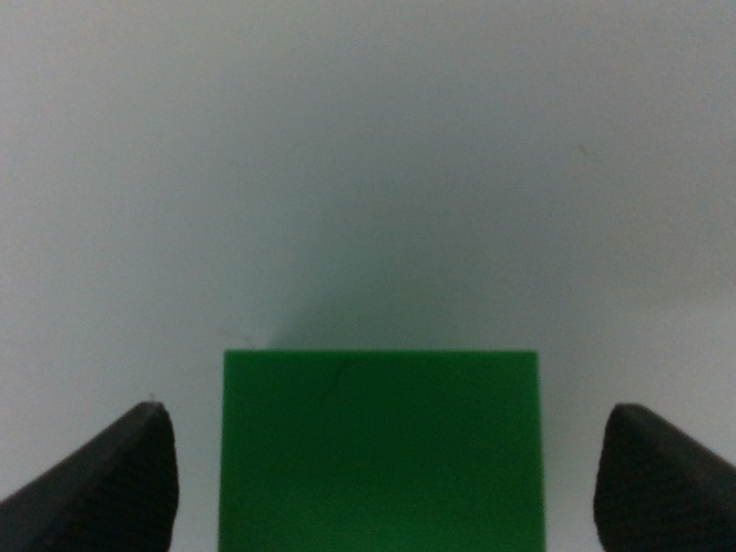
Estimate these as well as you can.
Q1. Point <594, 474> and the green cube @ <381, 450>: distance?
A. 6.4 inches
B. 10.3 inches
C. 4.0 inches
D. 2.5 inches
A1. D

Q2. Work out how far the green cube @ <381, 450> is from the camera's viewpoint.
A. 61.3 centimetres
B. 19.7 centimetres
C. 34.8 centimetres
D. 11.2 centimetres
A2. D

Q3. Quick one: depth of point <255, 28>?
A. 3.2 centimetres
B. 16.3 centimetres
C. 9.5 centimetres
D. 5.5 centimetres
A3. B

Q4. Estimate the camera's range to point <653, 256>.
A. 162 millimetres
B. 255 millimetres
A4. A

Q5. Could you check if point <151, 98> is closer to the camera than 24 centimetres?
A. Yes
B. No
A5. A

